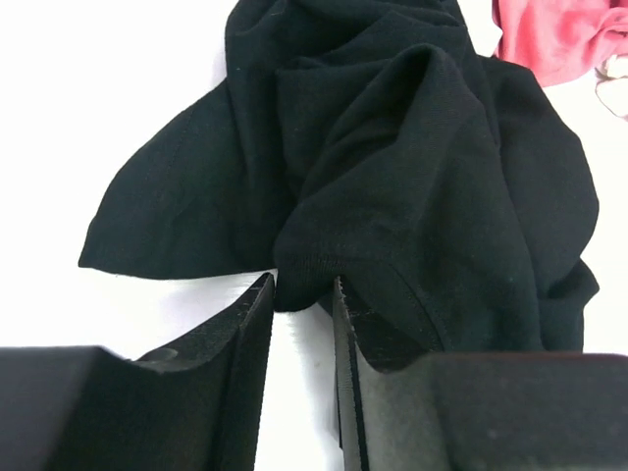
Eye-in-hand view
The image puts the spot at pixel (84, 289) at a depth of 15.8 cm.
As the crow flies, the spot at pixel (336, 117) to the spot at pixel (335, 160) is 1.9 cm.
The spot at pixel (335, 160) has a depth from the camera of 14.8 cm.
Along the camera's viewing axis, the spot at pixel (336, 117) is 15.4 cm out.
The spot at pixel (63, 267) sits 15.4 cm from the camera.
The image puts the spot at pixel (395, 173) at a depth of 13.6 cm.
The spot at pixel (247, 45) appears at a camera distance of 15.6 cm.
